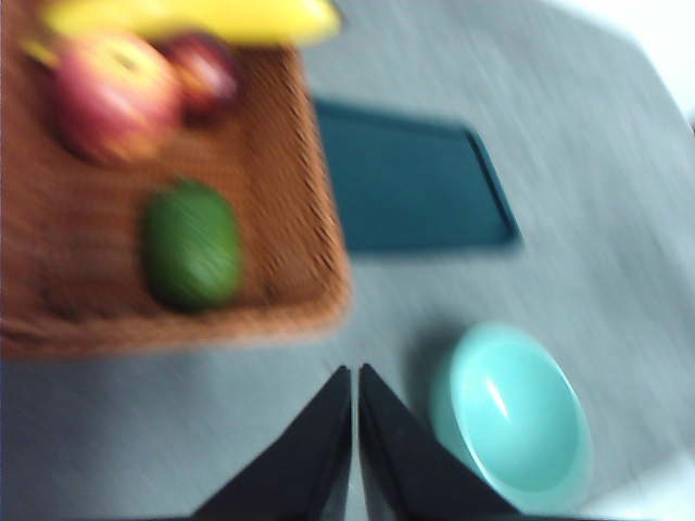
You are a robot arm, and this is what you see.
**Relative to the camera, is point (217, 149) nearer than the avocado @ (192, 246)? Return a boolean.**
False

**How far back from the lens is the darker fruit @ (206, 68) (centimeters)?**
Depth: 31.8 cm.

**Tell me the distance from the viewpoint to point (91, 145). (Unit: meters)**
0.283 m.

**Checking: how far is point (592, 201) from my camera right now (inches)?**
25.0 in.

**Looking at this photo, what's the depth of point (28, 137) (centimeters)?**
28.0 cm, roughly.

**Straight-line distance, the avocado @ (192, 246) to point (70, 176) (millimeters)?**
Close to 102 mm.

